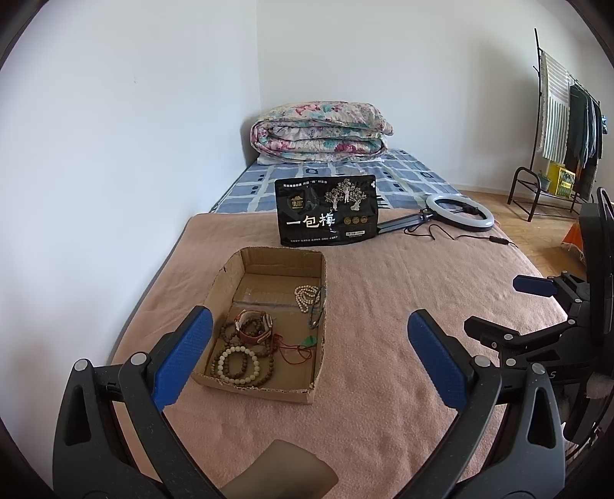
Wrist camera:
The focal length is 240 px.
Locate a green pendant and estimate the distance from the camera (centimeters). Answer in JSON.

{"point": [309, 341], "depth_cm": 33.0}

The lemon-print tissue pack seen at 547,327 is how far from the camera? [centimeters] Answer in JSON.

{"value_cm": null}

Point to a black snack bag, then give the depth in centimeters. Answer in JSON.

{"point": [326, 217], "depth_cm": 53.3}

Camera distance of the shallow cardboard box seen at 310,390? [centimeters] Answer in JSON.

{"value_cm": 21.6}

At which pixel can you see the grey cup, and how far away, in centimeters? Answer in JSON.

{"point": null, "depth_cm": null}

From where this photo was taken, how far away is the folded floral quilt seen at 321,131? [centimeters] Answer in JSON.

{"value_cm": 112.1}

